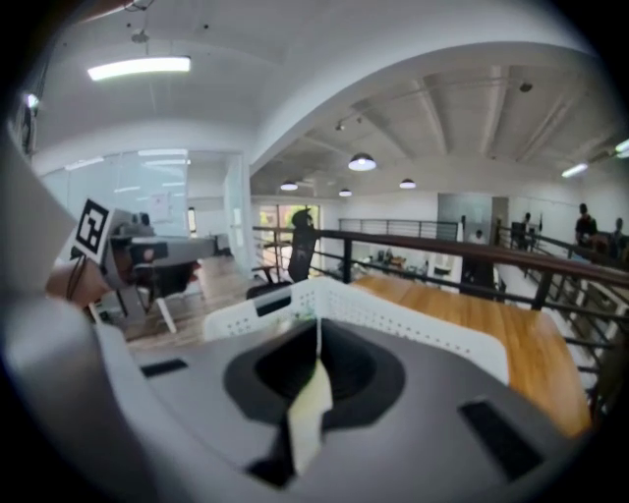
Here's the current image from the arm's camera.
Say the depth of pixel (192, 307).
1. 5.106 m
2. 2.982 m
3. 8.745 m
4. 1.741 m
4.
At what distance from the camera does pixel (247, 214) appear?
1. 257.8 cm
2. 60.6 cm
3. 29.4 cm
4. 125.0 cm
1.
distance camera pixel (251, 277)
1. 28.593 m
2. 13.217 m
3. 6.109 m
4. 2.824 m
4.
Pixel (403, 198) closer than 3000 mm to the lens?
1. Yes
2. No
2.
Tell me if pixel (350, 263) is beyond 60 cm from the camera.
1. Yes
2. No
1.
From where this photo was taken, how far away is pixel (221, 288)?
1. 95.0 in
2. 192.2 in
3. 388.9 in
1.
